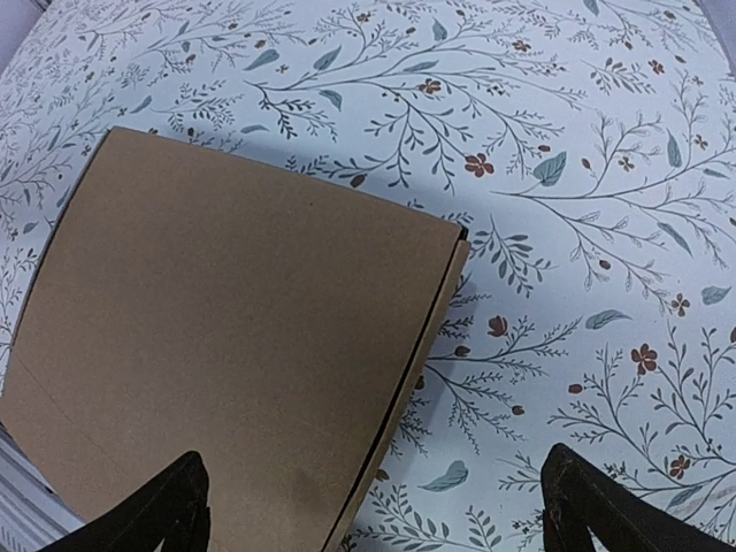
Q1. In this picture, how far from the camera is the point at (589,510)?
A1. 2.7 in

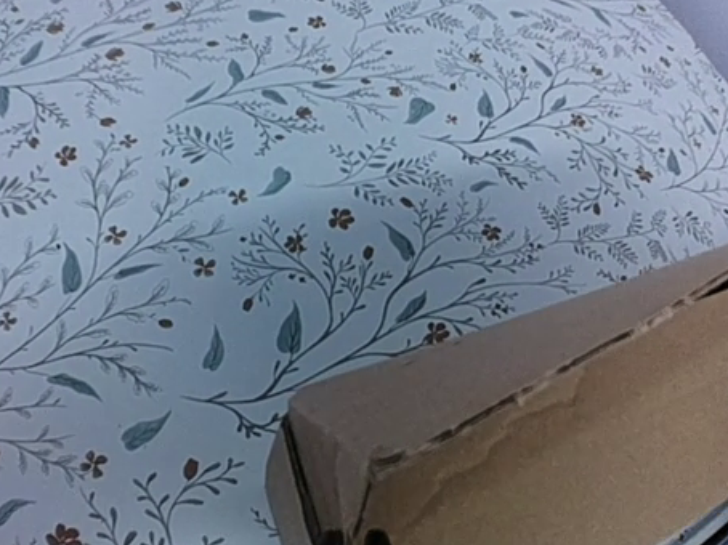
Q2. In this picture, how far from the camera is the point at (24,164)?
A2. 12.9 in

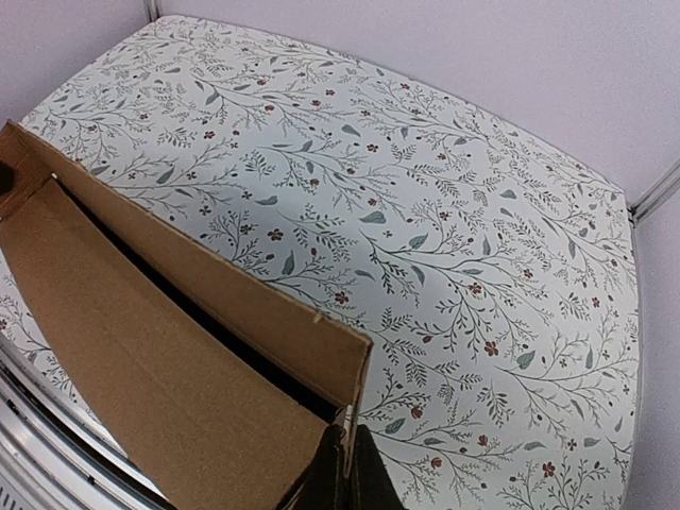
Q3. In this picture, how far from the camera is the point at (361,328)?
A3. 14.6 in

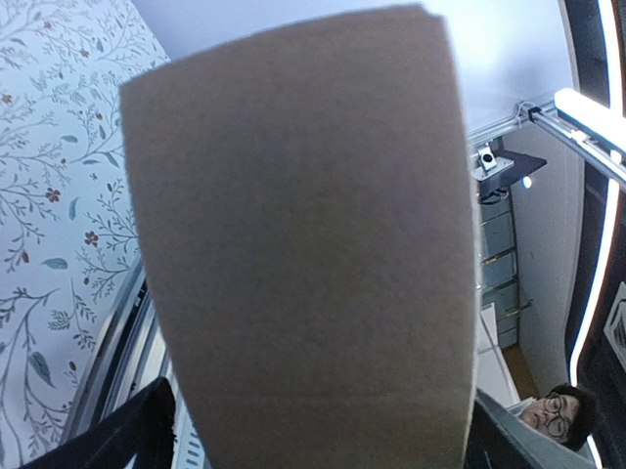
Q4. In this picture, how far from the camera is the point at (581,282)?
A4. 112.0 in

